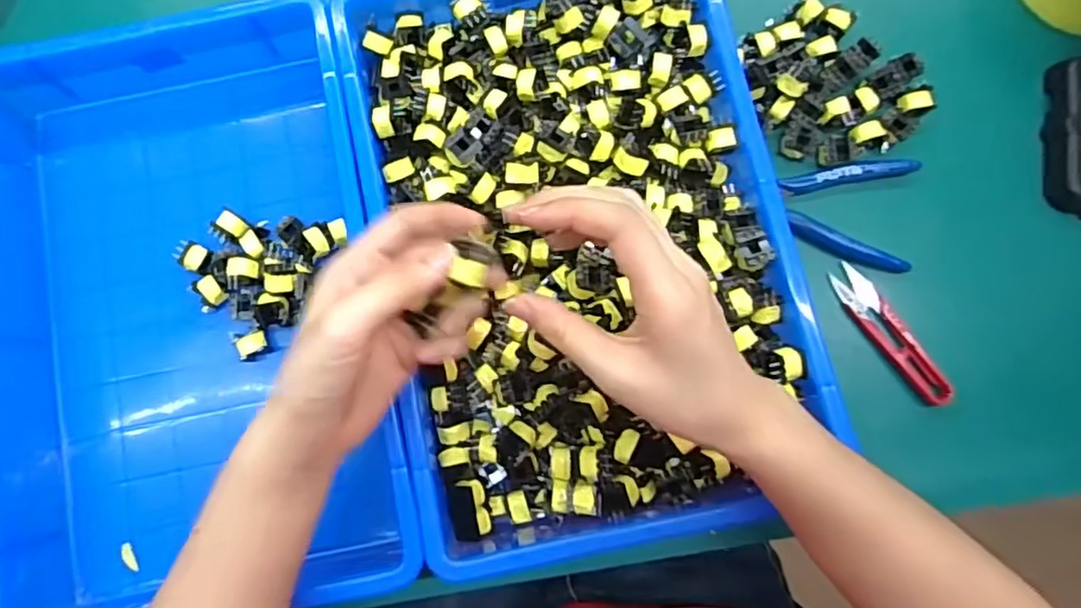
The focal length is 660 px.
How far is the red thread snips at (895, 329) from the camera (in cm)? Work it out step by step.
Endpoints: (840, 267), (948, 405)
True span ≈ 11.5 cm
Apparent span = √((948 − 840)² + (405 − 267)²) = 175 px
Depth = focal length × true span / apparent span = 660 × 11.5 / 175 = 43.4 cm
